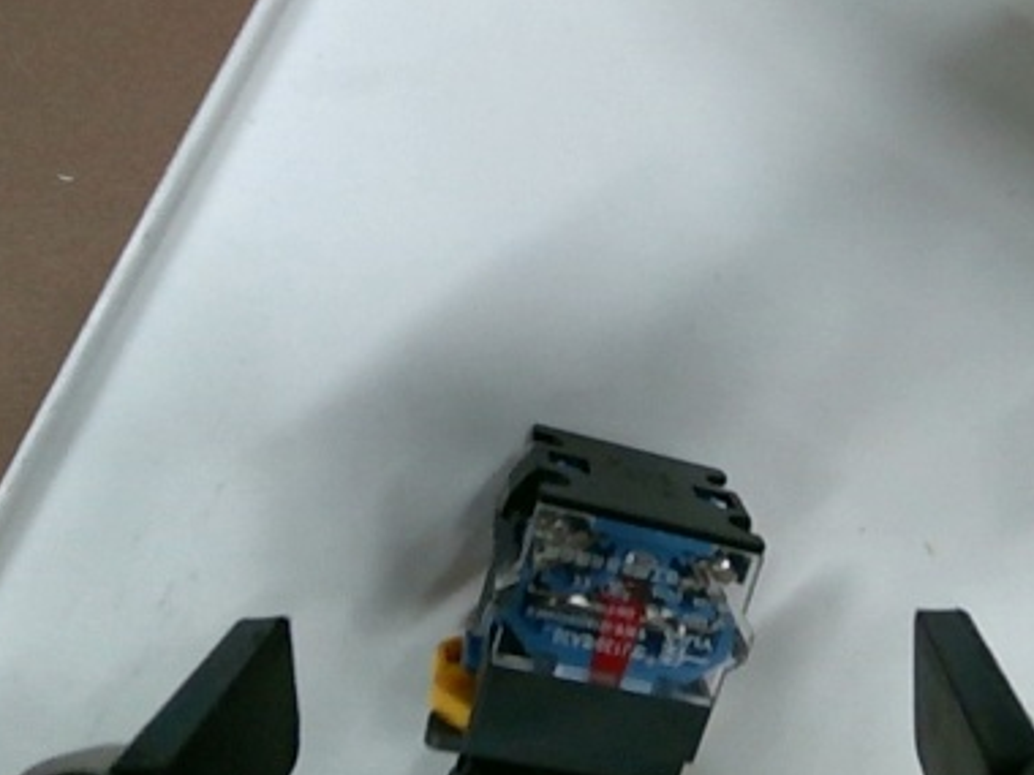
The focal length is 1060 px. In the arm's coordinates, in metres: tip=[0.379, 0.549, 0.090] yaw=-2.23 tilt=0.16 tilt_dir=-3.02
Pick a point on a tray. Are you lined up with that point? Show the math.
Tray: pixel (736, 88)
Going straight down, the gripper lands at: (603, 631)
Error right in the image ≈ 0.023 m
Error up in the image ≈ 0.083 m
Image right, in the arm's axes = (cos(yaw), sin(yaw)) = (cos(-2.23), sin(-2.23)) = (-0.612, -0.790)
Image up, in the arm's axes = (-sin(yaw), cos(yaw)) = (0.790, -0.612)
Move = error right × image right + error up × image up = 0.023 × (-0.612, -0.790) + 0.083 × (0.790, -0.612) = (0.051, -0.069) m
Target = tip + move = (0.379, 0.549) + (0.051, -0.069) = (0.430, 0.480) m
Distance to move = √(0.051² + (-0.069)²) = 0.086 m
Lined up (within 0.02 m)? 0.086 ≥ 0.02, so no
